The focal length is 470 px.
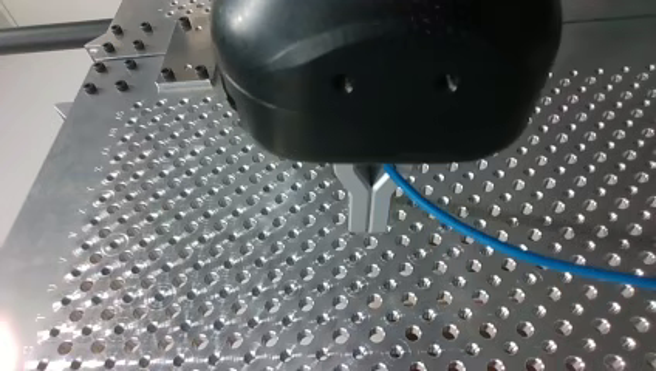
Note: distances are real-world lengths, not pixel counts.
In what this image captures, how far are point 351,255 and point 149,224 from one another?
142 mm

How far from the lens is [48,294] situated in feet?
0.97

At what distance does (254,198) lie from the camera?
0.33 meters

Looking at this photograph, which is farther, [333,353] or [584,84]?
[584,84]

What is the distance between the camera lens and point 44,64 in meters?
1.64

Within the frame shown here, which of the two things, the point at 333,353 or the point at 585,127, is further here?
the point at 585,127

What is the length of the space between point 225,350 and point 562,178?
0.793 ft

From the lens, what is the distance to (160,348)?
0.884 ft

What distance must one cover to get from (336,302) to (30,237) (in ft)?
0.72

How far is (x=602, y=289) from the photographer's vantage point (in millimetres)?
267

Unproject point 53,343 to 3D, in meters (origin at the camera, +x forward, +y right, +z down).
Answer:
(0.276, -0.164, 0.084)

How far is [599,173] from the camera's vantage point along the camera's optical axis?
316mm

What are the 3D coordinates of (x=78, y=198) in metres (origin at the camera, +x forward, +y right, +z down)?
(0.344, -0.186, -0.001)

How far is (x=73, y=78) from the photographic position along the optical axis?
1.56 m

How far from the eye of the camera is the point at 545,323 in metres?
0.26

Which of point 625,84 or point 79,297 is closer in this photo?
point 79,297

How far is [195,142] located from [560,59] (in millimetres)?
305

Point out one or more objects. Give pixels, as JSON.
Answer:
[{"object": "blue cable", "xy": [497, 241]}, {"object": "black housing", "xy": [387, 70]}]
